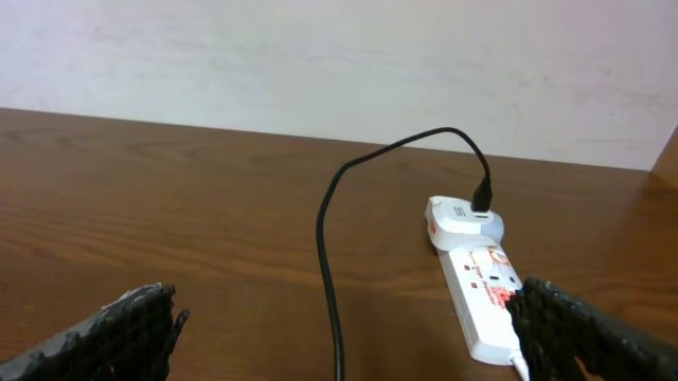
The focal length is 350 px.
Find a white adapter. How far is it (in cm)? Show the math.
Location: (464, 231)
Endpoints: (453, 296), (518, 276)
Span in the image = sqrt((518 - 453)**2 + (296 - 276)**2) = 68 px
Real span ~ 6.7 cm
Depth = focal length * real span / span in the image = 350 * 6.7 / 68 = 34.5 cm
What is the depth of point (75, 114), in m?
0.62
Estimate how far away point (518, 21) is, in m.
0.52
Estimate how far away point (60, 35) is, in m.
0.55
